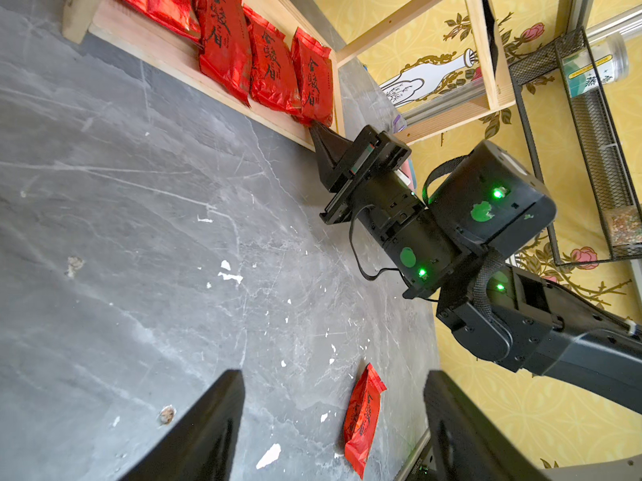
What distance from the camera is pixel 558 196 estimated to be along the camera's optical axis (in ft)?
1.992

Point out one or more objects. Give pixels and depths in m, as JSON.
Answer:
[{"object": "end packet", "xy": [312, 79], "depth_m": 0.307}]

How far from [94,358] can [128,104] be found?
157 mm

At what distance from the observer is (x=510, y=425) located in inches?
24.82

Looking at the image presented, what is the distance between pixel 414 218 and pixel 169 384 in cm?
21.8

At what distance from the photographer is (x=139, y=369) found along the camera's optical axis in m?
0.175

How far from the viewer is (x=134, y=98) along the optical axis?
0.196m

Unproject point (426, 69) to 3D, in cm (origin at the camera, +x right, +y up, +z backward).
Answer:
(26.9, 40.7, -66.2)

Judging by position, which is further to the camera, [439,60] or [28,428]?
[439,60]

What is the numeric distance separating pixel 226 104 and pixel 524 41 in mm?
742

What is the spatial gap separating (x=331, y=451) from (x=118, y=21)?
39.7cm

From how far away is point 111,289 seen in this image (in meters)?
0.169

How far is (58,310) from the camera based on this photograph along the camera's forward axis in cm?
15.0

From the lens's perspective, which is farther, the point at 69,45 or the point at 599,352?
the point at 599,352

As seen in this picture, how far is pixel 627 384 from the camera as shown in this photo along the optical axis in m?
0.197

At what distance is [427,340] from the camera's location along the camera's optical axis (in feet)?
2.016

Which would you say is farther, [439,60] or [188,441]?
[439,60]

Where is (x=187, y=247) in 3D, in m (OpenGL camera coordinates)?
(-0.102, -0.005, -0.210)
